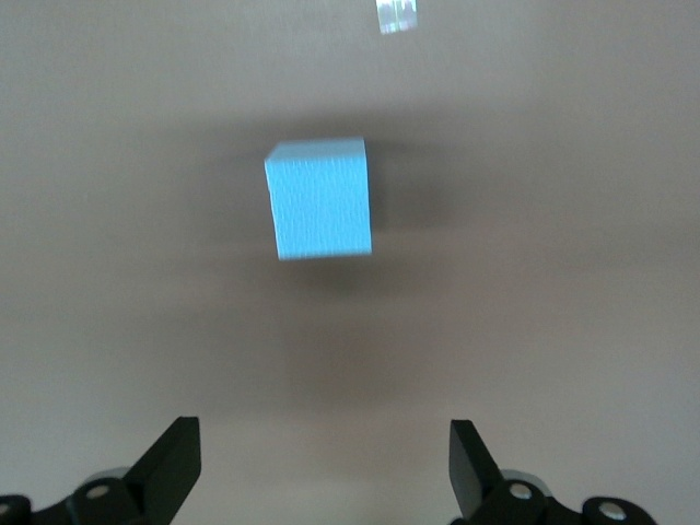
Operator: How far off is the spot at pixel [67, 347] from whoever took this picture?
Robot: 366 millimeters.
Operator: How far off is the spot at pixel [668, 447] from whoever took this picture?
Robot: 430 millimeters.
Operator: How far off is the spot at pixel [430, 301] from whoever took this picture?
Robot: 353 millimeters.
Operator: How far off is the spot at pixel [622, 407] from whoever took this picture?
Robot: 406 millimeters.
